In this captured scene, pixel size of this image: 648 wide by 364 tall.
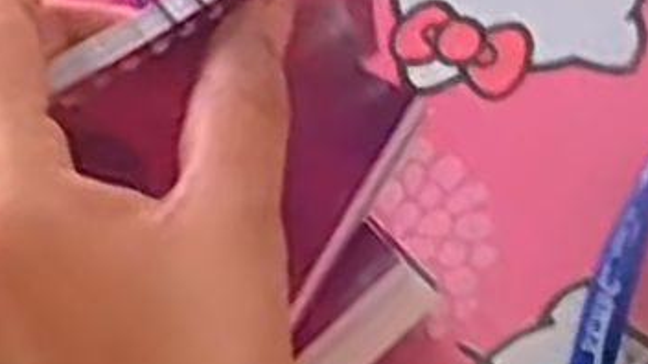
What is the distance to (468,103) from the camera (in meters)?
0.44

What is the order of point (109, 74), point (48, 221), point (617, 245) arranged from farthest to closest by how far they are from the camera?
point (617, 245)
point (109, 74)
point (48, 221)

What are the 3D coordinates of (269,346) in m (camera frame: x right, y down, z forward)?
(-0.010, 0.029, 0.247)

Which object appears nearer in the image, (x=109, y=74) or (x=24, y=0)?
(x=24, y=0)

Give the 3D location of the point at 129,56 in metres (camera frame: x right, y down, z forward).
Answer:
(-0.037, -0.024, 0.272)

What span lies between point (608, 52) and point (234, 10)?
196mm

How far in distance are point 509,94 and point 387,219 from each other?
0.183 ft

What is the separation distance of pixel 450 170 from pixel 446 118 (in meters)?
0.02

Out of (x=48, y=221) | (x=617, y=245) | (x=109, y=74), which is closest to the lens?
(x=48, y=221)

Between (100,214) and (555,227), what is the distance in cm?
22.2

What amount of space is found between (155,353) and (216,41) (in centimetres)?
7.1

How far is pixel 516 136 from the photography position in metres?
0.43

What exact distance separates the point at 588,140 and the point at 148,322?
23.3cm

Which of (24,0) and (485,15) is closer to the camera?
(24,0)

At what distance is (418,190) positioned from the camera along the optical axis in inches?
17.02

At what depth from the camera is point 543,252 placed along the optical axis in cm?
42.2

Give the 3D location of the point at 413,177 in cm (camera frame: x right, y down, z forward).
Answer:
(2.8, -0.1, 43.3)

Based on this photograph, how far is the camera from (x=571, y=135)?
0.43 metres

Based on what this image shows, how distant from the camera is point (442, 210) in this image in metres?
0.43

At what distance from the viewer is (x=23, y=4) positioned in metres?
0.24

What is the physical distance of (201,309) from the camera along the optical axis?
237mm

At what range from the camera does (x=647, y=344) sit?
1.347 feet
